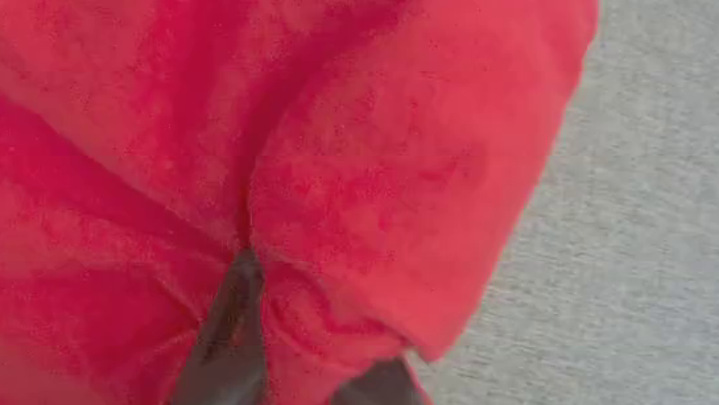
### Estimate the distance between the camera and point (239, 95).
9.2 cm

### Estimate the distance between the camera and point (182, 249).
10.0 cm

### Estimate the distance between the camera and point (598, 301).
17.5 cm

### Estimate the distance between the camera and point (628, 86).
18.0 cm

### Estimate the distance between the camera and point (673, 397).
18.3 cm

### Estimate the distance between the camera and point (629, 298).
17.8 cm

### How far away from the viewer does point (151, 158) sit?
9.3 cm

